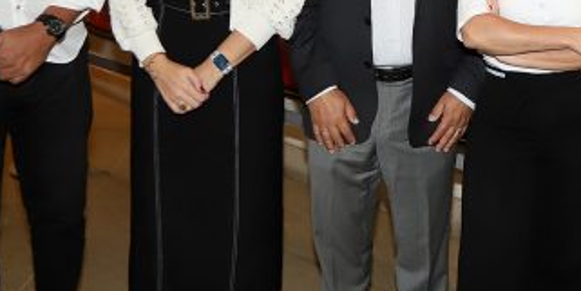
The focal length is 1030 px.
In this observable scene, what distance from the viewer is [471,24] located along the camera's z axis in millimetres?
2550

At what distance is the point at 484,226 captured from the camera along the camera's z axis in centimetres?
268

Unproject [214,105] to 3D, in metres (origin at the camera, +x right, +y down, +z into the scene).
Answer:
(-0.20, -0.11, 2.86)

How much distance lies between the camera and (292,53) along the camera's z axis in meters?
3.04

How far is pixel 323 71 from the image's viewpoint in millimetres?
2967

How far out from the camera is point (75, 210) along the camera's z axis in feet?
10.4

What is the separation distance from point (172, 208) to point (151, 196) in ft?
0.23

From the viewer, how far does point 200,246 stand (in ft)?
9.78

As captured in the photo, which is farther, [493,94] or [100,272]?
[100,272]

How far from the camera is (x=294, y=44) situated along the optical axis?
299 cm

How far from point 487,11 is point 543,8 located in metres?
0.14

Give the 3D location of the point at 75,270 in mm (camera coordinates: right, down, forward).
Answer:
(-641, 372, 3245)

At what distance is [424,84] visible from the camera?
2911mm

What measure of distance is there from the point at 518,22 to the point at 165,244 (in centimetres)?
118

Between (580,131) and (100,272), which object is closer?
(580,131)

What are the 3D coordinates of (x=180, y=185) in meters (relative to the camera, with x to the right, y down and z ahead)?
(-0.30, 0.11, 2.93)

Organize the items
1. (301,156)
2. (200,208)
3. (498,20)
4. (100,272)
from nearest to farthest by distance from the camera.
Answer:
1. (498,20)
2. (200,208)
3. (100,272)
4. (301,156)

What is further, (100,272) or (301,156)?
(301,156)

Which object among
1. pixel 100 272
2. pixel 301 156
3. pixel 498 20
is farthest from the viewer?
pixel 301 156

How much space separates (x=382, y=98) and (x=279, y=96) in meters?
0.30

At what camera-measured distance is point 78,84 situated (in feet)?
10.1

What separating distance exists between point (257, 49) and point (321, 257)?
2.42ft

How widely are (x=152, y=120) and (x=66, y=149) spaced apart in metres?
0.32
